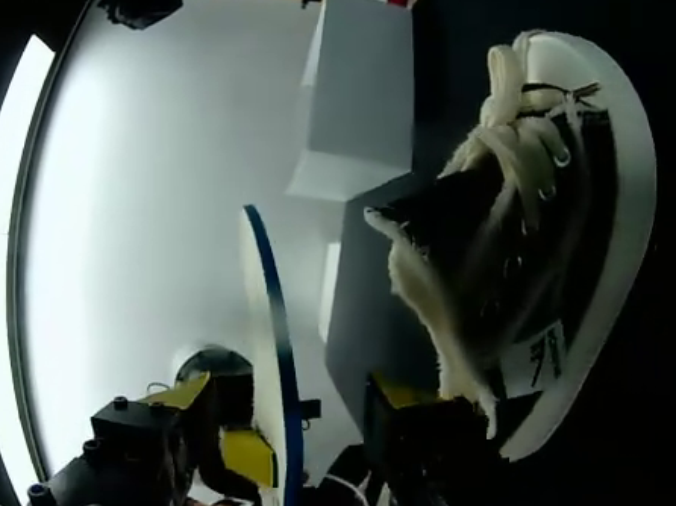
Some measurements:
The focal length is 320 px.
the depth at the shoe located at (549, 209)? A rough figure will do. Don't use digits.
Eleven centimetres.
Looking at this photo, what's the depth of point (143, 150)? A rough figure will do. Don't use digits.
One hundred thirty-five centimetres.
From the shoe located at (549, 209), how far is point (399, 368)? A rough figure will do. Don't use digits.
Thirty centimetres.
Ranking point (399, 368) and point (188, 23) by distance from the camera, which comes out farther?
Point (188, 23).
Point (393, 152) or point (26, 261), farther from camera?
Point (26, 261).
